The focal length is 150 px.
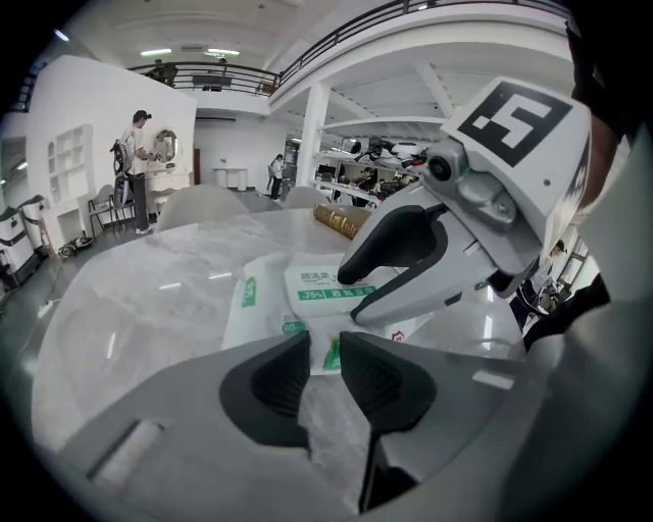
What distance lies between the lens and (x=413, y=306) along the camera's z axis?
92mm

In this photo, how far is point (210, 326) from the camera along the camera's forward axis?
0.403 ft

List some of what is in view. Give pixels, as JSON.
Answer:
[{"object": "hall", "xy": [134, 164]}]

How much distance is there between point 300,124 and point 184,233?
6.089 m

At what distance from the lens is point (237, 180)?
179.06 inches

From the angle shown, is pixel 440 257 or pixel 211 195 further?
pixel 211 195

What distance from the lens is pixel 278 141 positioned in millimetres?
4450

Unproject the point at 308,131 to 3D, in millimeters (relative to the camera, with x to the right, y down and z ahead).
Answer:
(-267, -2072, 2079)

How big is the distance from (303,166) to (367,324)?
109.76 inches

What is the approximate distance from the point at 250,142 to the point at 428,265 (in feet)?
19.840

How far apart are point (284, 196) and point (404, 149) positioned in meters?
4.849

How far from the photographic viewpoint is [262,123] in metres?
3.871

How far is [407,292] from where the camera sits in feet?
0.307

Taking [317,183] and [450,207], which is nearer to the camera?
[450,207]

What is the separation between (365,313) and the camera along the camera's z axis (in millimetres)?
108

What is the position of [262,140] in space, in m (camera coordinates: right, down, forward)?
(-2.080, -3.944, 4.192)

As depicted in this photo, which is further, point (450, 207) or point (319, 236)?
point (319, 236)

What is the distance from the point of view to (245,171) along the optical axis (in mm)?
4441
